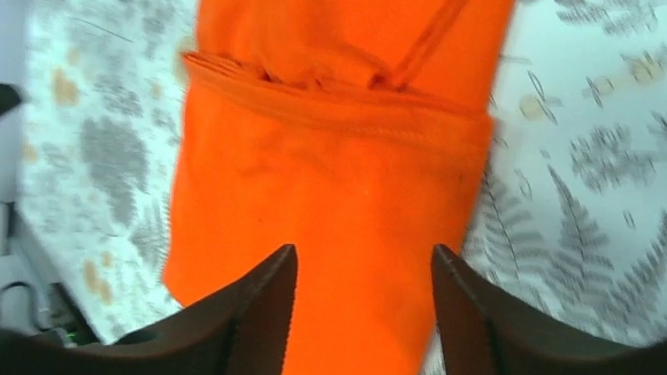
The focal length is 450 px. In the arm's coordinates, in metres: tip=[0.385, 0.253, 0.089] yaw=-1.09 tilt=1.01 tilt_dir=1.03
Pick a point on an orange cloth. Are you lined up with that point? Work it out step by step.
Orange cloth: at (342, 64)
Going straight down, the gripper lands at: (463, 231)
Offset right in the image ≈ -0.059 m
Offset up in the image ≈ 0.078 m
Image right, in the arm's axes = (cos(yaw), sin(yaw)) = (cos(-1.09), sin(-1.09)) = (0.462, -0.887)
Image up, in the arm's axes = (-sin(yaw), cos(yaw)) = (0.887, 0.462)
Move = offset right × image right + offset up × image up = -0.059 × (0.462, -0.887) + 0.078 × (0.887, 0.462) = (0.042, 0.088) m
New position = tip + move = (0.385, 0.253) + (0.042, 0.088) = (0.427, 0.341) m
Distance to move = √(0.042² + 0.088²) = 0.098 m
Lined up (within 0.02 m)? 0.098 ≥ 0.02, so no
